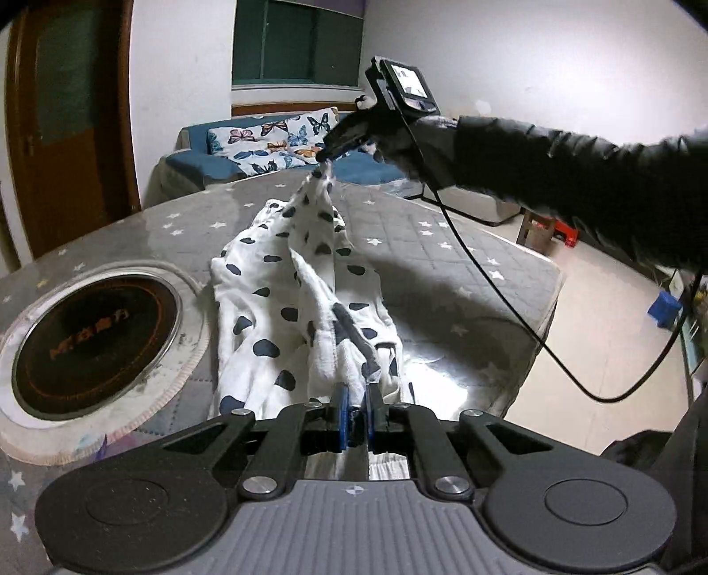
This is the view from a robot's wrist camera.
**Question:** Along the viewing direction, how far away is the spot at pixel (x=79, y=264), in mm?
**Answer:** 375 mm

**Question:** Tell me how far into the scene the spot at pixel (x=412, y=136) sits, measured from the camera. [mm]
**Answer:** 345 mm

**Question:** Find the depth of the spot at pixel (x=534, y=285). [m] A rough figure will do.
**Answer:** 0.41 m

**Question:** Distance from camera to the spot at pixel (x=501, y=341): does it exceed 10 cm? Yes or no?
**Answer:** yes

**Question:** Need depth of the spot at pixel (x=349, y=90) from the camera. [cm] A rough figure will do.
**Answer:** 299 cm

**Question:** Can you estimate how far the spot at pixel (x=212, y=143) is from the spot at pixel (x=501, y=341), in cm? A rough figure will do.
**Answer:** 215 cm

